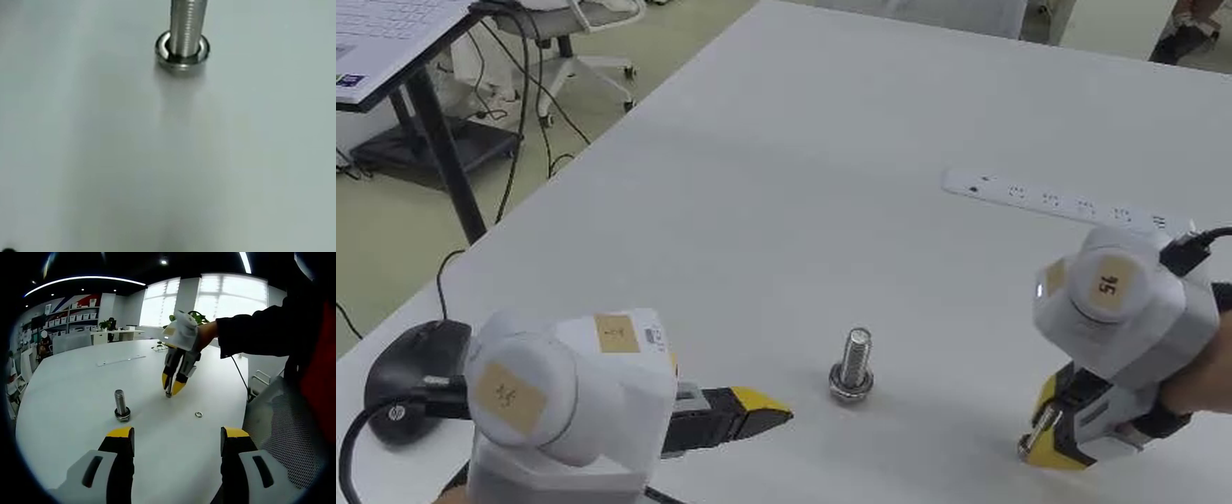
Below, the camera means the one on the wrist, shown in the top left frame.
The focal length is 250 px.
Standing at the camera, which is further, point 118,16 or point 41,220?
point 118,16

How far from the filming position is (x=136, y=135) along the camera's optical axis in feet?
0.51

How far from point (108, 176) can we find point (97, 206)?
19 mm

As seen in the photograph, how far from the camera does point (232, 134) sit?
15.7 cm

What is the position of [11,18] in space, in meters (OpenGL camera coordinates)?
(-0.157, 0.119, -0.210)

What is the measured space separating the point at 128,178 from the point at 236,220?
0.07 m

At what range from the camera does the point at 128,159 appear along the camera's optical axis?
149mm

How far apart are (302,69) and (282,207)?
11.2 cm

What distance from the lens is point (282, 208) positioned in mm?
138

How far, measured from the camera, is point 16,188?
0.14 meters

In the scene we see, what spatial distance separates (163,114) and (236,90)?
5.3 cm

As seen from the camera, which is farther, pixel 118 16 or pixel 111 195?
pixel 118 16

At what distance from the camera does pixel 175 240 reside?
0.13 metres

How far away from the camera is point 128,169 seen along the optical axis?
14.6cm

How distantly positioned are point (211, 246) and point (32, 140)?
132 millimetres

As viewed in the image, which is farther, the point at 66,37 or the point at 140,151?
the point at 66,37

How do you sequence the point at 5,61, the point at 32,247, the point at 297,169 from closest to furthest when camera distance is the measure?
1. the point at 32,247
2. the point at 297,169
3. the point at 5,61

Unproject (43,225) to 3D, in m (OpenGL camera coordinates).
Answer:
(-0.075, -0.057, -0.131)

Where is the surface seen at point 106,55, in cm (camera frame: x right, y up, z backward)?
(-4.5, 5.4, -18.2)

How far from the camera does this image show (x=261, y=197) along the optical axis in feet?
0.46

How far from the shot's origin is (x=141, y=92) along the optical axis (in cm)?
16.8

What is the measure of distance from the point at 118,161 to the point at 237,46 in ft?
0.41

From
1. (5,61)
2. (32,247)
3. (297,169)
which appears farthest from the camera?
(5,61)
